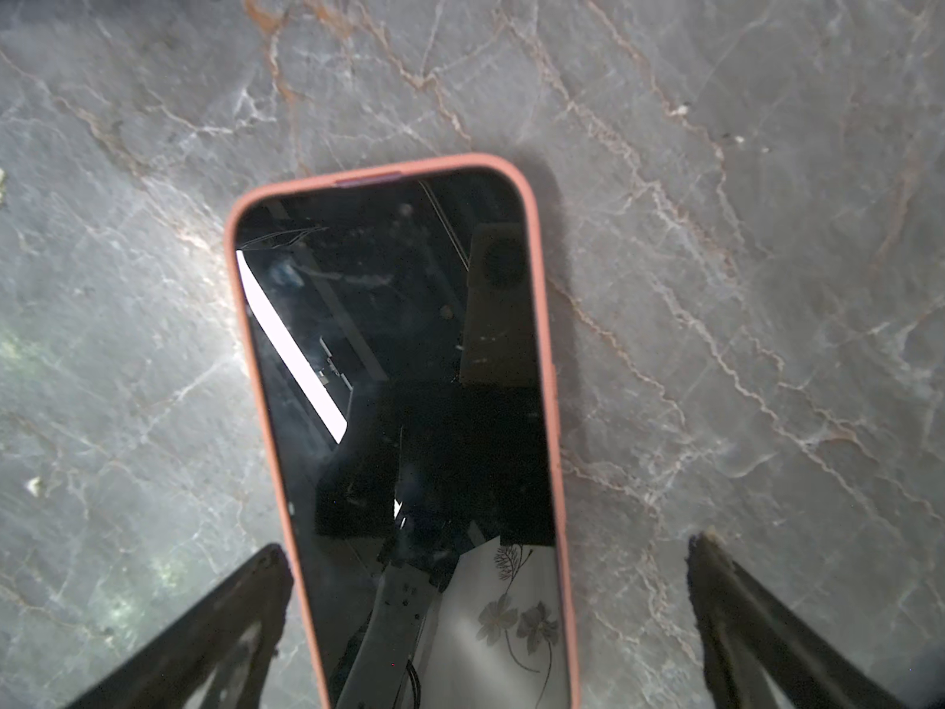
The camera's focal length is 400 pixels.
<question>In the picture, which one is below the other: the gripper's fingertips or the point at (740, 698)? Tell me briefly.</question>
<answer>The point at (740, 698) appears below the gripper's fingertips in the picture.</answer>
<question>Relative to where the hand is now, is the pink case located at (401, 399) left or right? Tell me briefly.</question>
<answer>Easy: left.</answer>
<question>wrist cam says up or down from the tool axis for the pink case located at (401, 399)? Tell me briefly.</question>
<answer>Direction: up.</answer>
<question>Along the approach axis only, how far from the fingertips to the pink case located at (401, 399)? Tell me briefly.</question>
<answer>Roughly 0.026 m.</answer>
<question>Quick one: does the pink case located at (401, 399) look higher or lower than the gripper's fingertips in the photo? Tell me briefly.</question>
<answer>In the photo, the pink case located at (401, 399) appears higher than the gripper's fingertips.</answer>
